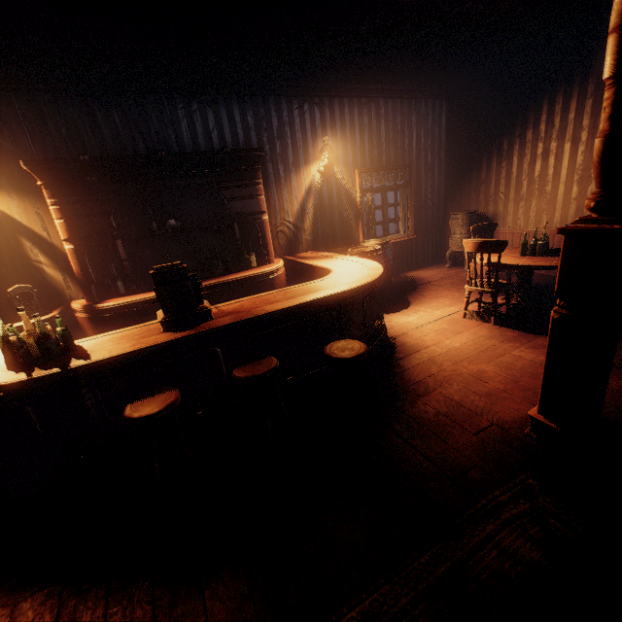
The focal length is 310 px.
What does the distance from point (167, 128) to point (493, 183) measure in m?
6.47

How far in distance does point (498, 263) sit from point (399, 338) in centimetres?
163

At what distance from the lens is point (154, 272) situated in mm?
2887

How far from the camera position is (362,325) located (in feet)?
13.2

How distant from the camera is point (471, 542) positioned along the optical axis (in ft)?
5.92

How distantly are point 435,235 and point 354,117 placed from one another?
354cm

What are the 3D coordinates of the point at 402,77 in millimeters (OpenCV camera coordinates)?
(1749, -4451, 5922)

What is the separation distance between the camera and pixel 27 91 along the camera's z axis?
4035 mm

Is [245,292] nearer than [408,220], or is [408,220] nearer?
[245,292]

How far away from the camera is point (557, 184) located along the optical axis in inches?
226

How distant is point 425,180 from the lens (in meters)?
7.46

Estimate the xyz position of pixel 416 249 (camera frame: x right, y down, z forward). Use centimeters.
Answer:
(266, -155, 783)

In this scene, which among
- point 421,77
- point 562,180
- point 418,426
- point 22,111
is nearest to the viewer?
point 418,426

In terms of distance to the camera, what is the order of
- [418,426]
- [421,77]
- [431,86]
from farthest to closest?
1. [431,86]
2. [421,77]
3. [418,426]

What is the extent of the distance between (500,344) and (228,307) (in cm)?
338

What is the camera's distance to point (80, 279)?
446cm

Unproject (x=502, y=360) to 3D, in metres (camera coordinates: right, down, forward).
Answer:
(2.22, 0.57, 3.60)

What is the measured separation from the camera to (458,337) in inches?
167

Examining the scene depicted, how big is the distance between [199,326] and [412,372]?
239cm

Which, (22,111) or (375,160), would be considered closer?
(22,111)

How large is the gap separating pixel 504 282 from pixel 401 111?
4512 millimetres

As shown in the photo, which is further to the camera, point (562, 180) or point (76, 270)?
point (562, 180)

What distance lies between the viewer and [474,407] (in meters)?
2.91
